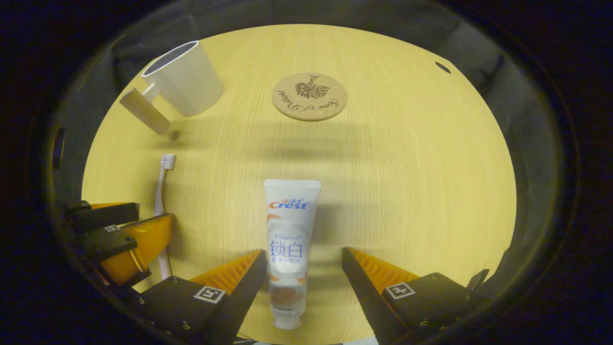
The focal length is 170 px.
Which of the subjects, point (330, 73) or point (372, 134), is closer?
point (372, 134)

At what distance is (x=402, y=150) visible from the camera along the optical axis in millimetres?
169

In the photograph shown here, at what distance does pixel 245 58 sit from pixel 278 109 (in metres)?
0.18

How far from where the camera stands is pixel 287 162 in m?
0.16

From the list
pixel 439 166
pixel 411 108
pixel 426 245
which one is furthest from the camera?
pixel 411 108

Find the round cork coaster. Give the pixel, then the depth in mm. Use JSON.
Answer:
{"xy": [310, 96], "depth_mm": 187}

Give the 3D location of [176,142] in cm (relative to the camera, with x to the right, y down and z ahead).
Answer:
(-16.6, -4.5, 16.8)

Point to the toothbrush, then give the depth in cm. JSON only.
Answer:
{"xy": [159, 197], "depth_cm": 14.0}

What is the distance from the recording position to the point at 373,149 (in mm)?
169

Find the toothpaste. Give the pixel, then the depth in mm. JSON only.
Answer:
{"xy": [288, 248], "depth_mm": 114}

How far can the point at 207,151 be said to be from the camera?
6.46 inches

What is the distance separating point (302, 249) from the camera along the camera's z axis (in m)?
0.12

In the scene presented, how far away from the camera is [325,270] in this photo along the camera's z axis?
0.428ft

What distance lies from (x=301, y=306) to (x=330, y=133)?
0.637 feet

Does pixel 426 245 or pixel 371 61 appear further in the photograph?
pixel 371 61

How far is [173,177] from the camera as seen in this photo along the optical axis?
0.15 metres

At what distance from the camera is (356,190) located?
154 millimetres

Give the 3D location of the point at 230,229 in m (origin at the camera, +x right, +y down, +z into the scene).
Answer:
(-0.071, 0.060, 0.140)

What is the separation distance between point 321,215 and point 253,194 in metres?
0.07
